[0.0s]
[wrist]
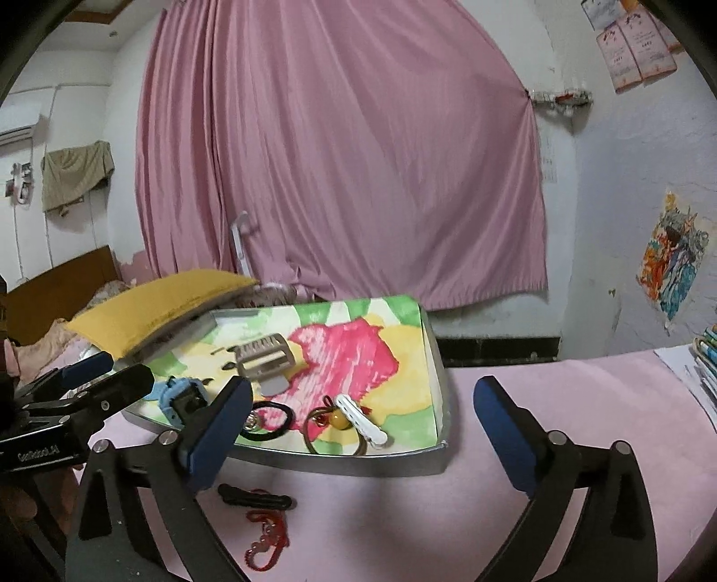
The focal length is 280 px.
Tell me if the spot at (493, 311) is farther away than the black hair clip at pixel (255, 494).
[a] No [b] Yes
b
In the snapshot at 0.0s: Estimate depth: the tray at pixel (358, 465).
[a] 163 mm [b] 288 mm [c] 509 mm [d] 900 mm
a
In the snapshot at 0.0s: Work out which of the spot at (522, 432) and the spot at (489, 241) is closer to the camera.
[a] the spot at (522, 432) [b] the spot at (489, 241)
a
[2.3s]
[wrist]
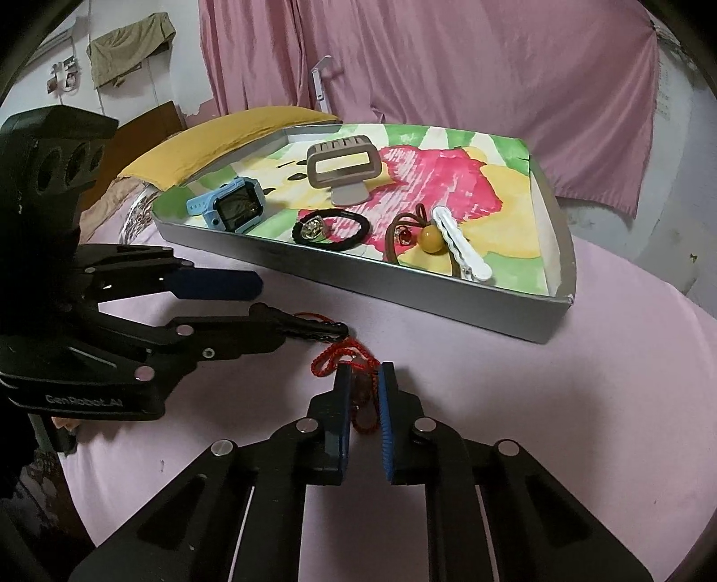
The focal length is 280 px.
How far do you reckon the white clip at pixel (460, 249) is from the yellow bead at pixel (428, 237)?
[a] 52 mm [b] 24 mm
b
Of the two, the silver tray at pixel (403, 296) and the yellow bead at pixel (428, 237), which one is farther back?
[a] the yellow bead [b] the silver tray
a
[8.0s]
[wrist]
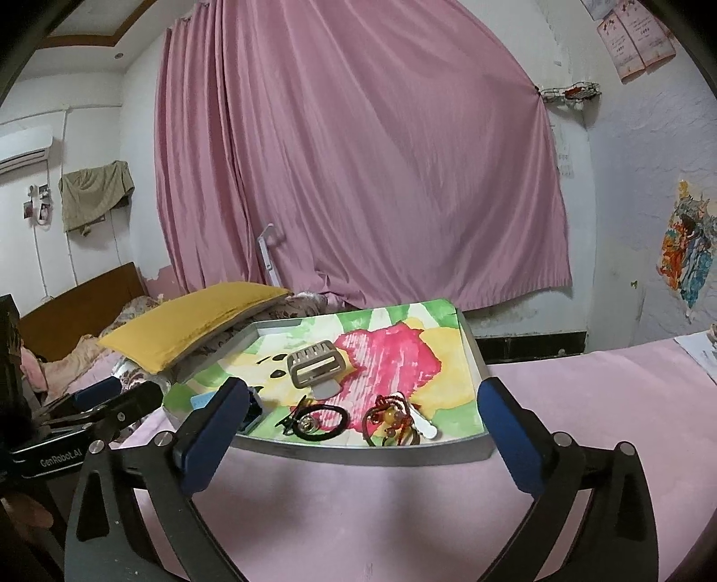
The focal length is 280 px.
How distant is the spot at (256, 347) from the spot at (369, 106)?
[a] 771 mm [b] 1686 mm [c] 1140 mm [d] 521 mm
c
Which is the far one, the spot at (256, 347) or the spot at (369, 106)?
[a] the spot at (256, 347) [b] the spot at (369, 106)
b
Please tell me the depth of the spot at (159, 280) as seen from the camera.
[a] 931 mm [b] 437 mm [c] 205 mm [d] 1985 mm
d
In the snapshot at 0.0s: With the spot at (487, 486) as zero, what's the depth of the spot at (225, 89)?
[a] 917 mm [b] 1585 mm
a
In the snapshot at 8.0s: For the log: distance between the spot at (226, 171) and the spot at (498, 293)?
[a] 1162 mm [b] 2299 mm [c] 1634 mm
c
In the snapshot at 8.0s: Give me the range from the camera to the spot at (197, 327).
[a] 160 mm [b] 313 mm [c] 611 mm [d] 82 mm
c
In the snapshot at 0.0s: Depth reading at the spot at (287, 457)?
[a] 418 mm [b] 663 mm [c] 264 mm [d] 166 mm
d
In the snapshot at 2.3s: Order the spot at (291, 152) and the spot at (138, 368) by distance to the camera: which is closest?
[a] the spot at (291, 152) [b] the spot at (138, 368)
b
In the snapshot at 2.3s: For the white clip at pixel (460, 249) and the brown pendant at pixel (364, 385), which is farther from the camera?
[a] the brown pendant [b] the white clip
b
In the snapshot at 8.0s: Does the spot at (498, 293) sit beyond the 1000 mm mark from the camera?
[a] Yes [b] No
a
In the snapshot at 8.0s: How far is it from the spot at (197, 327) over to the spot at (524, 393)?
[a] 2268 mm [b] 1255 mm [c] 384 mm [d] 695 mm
d
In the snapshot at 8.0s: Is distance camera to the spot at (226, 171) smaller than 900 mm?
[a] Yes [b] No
b
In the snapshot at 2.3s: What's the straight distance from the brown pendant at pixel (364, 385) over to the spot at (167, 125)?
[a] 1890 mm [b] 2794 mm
b
